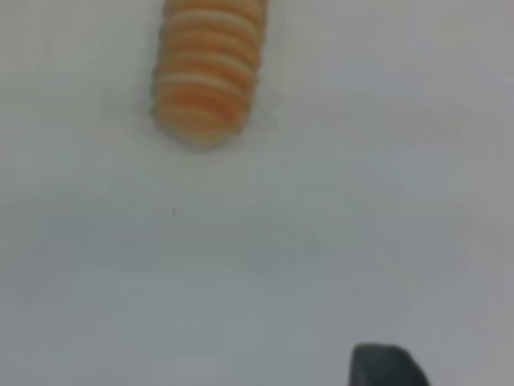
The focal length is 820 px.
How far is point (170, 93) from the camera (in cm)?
46.8
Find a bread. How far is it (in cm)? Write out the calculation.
Position in the image: (209, 35)
Edge pixels: (159, 31), (261, 47)
Size in the image = sqrt((261 - 159)^2 + (47 - 31)^2) = 103 px
Actual size ≈ 6.2 cm
Distance from the camera = focal length * actual size / size in the image = 820 * 6.2 / 103 = 49.4 cm
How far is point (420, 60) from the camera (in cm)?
51.3
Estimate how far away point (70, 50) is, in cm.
53.4
